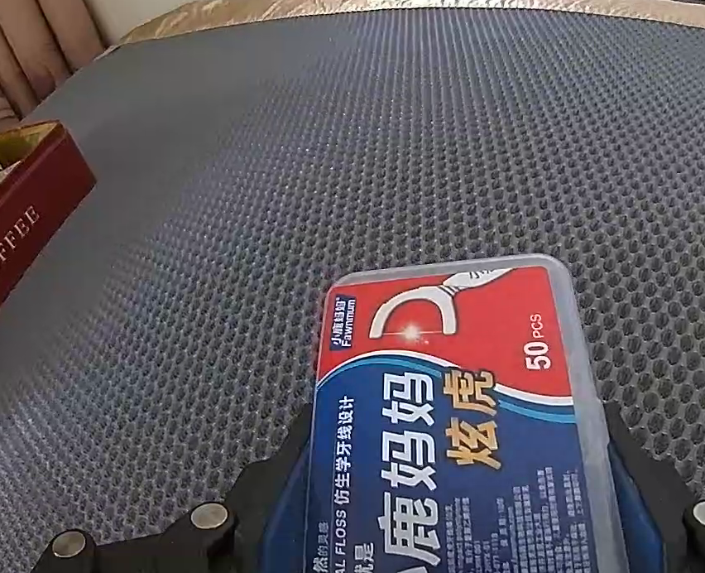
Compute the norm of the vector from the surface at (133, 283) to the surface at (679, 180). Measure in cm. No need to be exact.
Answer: 26 cm.
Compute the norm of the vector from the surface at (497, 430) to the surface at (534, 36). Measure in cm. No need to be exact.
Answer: 30 cm.
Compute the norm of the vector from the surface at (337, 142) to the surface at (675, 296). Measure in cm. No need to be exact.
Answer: 19 cm.
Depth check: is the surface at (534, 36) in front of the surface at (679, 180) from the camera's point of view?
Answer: No.
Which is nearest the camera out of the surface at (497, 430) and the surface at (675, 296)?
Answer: The surface at (497, 430).
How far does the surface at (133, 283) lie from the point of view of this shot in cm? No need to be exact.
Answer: 24 cm.
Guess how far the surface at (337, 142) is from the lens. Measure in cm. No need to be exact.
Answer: 27 cm.
